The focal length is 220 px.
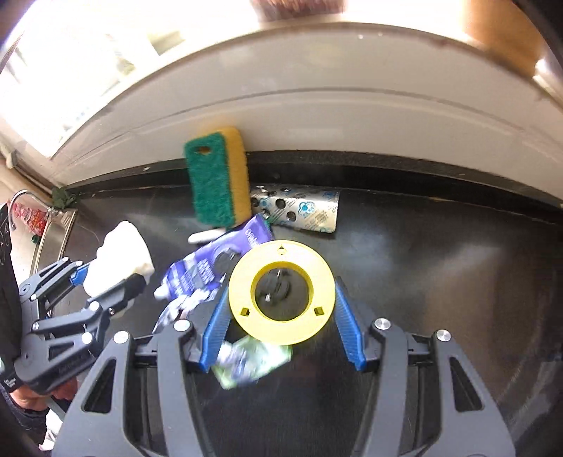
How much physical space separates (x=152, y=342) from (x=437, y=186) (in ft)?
0.88

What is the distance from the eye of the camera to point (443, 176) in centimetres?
17.0

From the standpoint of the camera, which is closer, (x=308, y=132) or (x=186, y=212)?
(x=308, y=132)

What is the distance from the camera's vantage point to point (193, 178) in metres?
0.22

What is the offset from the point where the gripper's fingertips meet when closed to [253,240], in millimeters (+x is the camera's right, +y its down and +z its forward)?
(-30, -27, 82)

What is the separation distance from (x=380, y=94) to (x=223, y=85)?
0.13 m

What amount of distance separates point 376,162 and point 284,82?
11.4 centimetres

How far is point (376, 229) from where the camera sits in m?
0.20

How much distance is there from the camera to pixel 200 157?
0.20m

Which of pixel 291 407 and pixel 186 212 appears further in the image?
pixel 186 212

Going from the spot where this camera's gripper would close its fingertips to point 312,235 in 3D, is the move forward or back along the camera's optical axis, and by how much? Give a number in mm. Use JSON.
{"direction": "forward", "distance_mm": 86}

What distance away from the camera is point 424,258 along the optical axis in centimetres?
17.7

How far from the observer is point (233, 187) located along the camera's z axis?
7.89 inches

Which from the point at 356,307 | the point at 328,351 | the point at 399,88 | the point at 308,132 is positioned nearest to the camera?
the point at 356,307

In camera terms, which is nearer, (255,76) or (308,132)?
(255,76)

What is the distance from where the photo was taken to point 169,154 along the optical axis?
26.0 cm

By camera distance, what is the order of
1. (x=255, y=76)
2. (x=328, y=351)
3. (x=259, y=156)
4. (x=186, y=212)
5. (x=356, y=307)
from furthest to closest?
(x=186, y=212) → (x=259, y=156) → (x=328, y=351) → (x=255, y=76) → (x=356, y=307)

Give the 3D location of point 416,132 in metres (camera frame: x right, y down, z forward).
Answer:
(0.121, -0.090, 0.156)

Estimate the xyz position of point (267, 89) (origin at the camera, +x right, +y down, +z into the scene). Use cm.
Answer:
(-1.4, -11.9, 15.4)

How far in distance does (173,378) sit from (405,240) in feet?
0.70

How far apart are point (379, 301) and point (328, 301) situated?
99mm

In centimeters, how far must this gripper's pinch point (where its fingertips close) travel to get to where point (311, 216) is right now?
9.6

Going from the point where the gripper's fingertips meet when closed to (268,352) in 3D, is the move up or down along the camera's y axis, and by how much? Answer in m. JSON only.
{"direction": "down", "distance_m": 0.076}

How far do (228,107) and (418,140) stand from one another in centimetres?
18.5

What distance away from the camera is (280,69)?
0.13 metres

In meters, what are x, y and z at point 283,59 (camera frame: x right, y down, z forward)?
(0.000, -0.128, 0.124)

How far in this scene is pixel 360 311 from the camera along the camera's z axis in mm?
88
